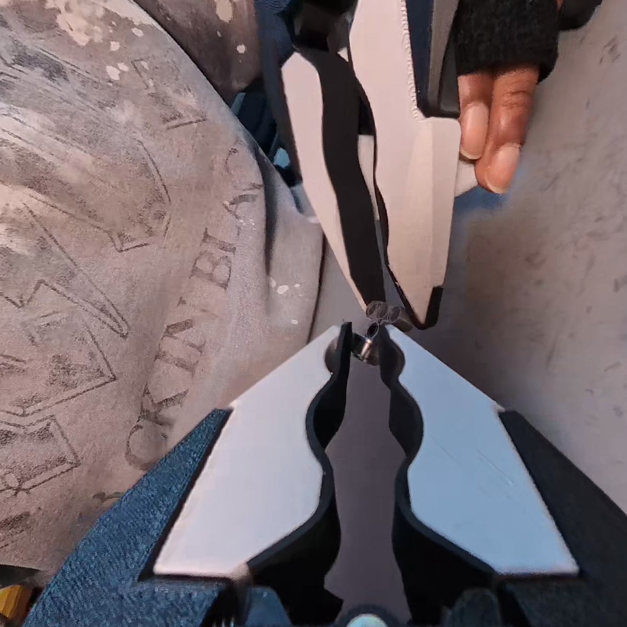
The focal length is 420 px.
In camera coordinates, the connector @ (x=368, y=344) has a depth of 145 mm.
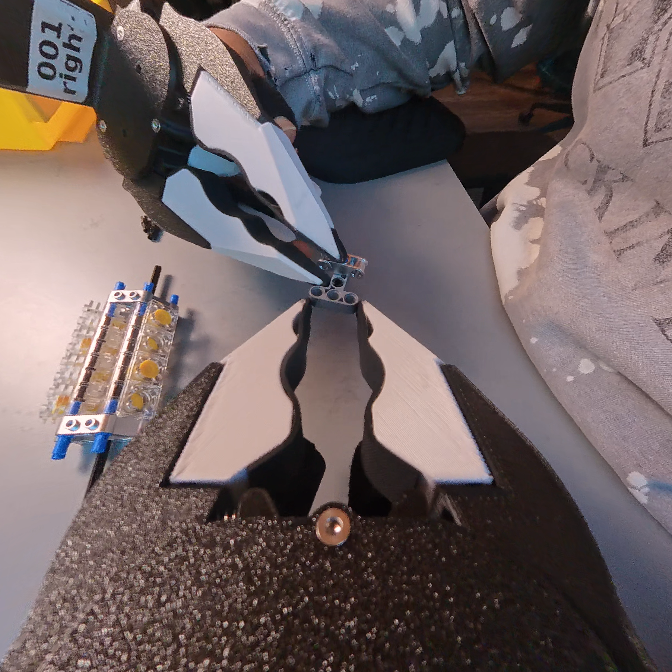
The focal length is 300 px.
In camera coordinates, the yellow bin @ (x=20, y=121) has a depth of 246 mm.
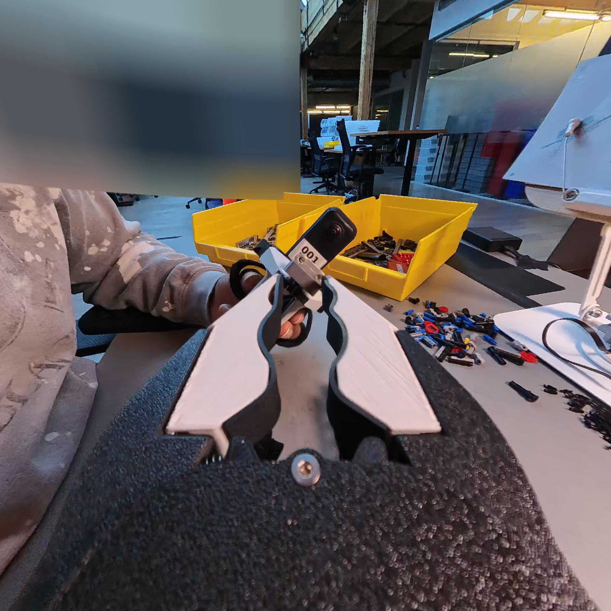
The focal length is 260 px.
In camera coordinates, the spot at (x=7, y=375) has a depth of 194 mm.
